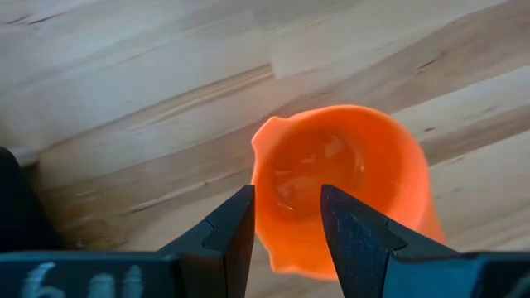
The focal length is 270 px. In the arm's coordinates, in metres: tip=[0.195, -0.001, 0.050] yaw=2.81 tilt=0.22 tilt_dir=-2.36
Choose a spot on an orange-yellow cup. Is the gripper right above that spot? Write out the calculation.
Orange-yellow cup: pixel (341, 146)
Where the gripper would land: (273, 167)
Gap right in the image ≈ 0.041 m
Gap up in the image ≈ 0.014 m
Image right, in the arm's axes = (cos(yaw), sin(yaw)) = (cos(2.81), sin(2.81)) = (-0.946, 0.326)
Image up, in the arm's axes = (-sin(yaw), cos(yaw)) = (-0.326, -0.946)
Move = gap right × image right + gap up × image up = 0.041 × (-0.946, 0.326) + 0.014 × (-0.326, -0.946) = (-0.043, 0.000) m
Target = tip + move = (0.195, -0.001) + (-0.043, 0.000) = (0.152, -0.001) m
Distance to move = √((-0.043)² + 0.000²) = 0.043 m
Lined up (within 0.02 m)? 0.043 ≥ 0.02, so no
